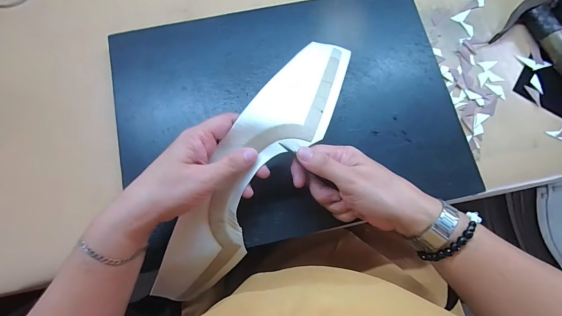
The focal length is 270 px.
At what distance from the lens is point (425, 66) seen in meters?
0.354

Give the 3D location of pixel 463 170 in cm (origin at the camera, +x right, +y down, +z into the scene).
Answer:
(21.2, 1.5, 31.8)

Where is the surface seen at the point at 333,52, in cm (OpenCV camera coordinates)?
(6.5, -13.1, 34.7)

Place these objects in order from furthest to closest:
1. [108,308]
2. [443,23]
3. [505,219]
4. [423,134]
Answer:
[505,219]
[443,23]
[423,134]
[108,308]

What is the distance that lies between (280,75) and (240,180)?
119 millimetres

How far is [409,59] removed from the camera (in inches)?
14.00

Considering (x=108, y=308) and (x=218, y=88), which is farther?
(x=218, y=88)

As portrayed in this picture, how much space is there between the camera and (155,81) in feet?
1.131

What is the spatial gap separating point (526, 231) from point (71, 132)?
0.911m

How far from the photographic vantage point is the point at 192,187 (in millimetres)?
230

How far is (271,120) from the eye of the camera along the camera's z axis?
0.880 ft

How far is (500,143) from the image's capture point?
1.167ft

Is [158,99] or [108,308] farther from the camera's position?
[158,99]

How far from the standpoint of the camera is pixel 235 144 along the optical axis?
26.8 cm

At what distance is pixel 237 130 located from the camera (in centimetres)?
26.0

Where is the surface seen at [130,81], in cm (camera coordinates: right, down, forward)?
(-18.6, -9.4, 34.4)

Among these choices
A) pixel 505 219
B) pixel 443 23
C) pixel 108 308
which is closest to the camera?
pixel 108 308

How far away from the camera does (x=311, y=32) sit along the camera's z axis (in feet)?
1.208

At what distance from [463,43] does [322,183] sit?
30.8 cm

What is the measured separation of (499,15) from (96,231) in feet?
1.834

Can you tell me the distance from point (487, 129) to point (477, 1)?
19.6cm

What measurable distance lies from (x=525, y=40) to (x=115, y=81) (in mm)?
559

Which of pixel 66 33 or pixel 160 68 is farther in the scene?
pixel 66 33
